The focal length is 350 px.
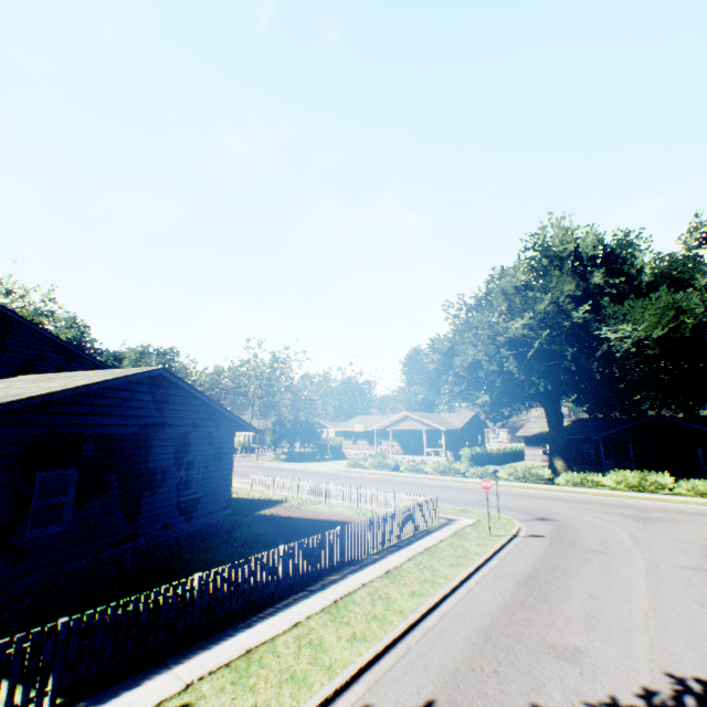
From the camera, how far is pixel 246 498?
2353 centimetres

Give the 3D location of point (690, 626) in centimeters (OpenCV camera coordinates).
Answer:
(793, 642, 830)

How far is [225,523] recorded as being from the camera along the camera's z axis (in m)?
15.8

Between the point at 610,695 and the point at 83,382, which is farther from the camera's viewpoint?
the point at 83,382

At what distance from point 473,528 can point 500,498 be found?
857 centimetres

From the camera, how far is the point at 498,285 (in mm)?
38156

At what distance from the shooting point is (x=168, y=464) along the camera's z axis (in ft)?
42.3

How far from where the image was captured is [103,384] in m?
10.3

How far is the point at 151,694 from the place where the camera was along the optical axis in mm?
6102

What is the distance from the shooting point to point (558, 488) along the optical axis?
26547mm

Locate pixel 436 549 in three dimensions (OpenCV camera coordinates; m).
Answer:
(3.14, 7.39, 13.32)

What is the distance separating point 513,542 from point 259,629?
10866mm

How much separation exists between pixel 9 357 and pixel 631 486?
38283mm

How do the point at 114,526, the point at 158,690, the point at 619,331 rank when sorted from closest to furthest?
the point at 158,690 < the point at 114,526 < the point at 619,331

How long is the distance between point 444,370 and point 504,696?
31.3 m

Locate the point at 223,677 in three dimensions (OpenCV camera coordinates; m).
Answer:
(-2.38, 5.95, 6.49)

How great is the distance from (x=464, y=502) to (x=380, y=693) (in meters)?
17.7

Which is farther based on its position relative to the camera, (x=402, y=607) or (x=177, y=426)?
(x=177, y=426)

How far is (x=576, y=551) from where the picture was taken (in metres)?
13.4

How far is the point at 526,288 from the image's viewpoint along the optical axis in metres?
35.6

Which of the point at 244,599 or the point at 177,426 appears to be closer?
the point at 244,599

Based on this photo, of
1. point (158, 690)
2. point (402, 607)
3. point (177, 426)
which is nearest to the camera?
point (158, 690)

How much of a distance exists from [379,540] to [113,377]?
10.9 m
